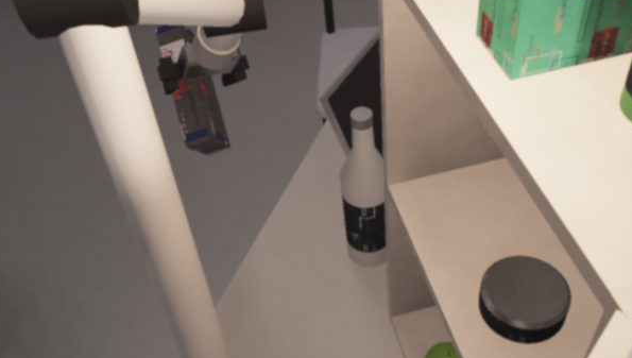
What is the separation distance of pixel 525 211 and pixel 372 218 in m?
0.300

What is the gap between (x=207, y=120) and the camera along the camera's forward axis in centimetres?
89.3

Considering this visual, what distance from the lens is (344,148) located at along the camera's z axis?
110.5 centimetres

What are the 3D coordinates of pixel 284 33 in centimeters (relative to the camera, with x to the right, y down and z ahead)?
(-14.2, -65.6, 288.9)

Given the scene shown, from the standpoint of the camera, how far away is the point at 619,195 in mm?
335

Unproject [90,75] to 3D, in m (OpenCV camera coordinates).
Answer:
(-0.159, -0.073, 0.458)

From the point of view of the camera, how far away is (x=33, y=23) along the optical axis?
1.406ft

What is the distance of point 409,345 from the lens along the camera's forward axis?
933 millimetres

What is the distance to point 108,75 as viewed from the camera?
460 mm

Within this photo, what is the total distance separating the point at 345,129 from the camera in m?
1.101

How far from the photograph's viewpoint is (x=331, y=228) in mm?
1125

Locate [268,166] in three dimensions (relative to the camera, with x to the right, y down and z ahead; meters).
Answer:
(-0.171, -0.046, 2.291)

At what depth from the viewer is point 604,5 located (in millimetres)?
387

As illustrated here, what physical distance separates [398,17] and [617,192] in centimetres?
32.1

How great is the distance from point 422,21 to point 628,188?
213 millimetres
